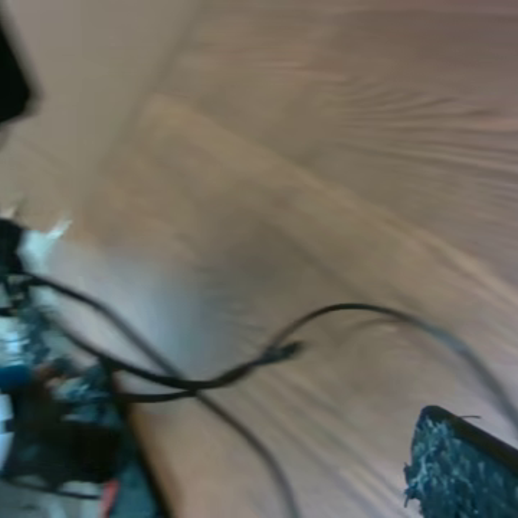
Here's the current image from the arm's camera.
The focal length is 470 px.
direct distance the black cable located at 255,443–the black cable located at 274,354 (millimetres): 86
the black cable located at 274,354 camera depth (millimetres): 466
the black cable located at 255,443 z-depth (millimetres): 441
